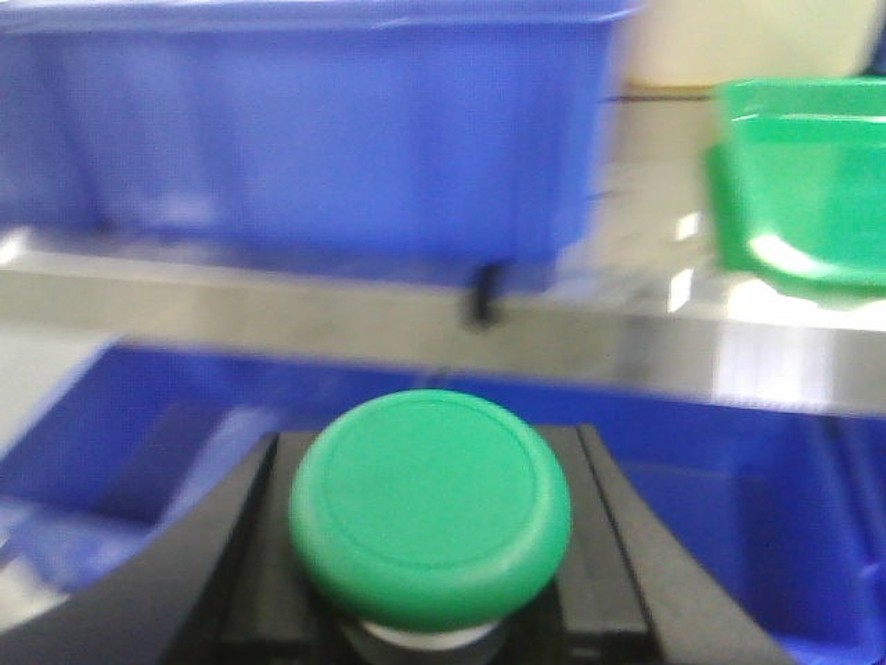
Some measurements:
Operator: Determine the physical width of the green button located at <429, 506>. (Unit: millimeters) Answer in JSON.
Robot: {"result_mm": 35}
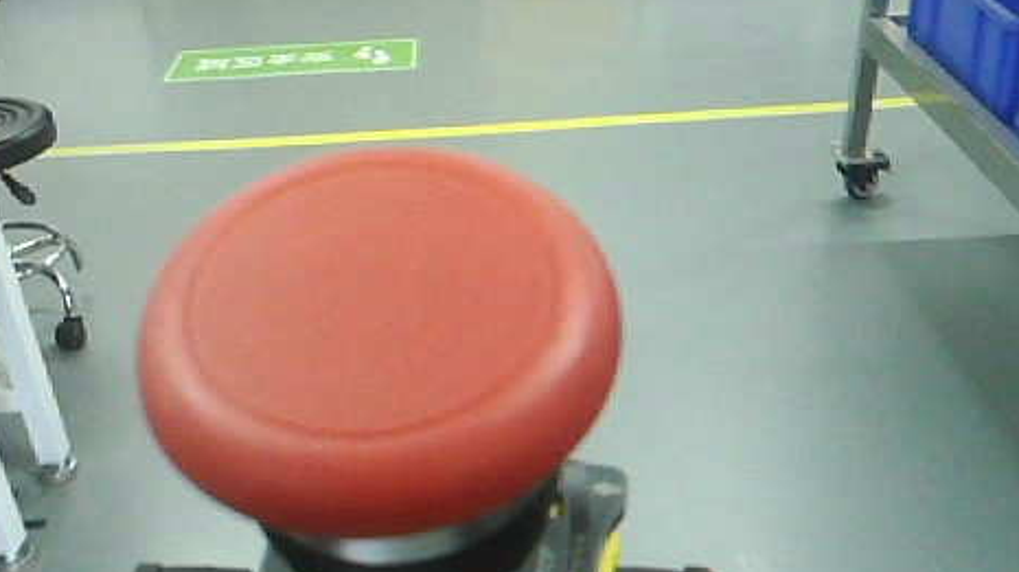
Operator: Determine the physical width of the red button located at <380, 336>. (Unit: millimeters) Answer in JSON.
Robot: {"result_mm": 39}
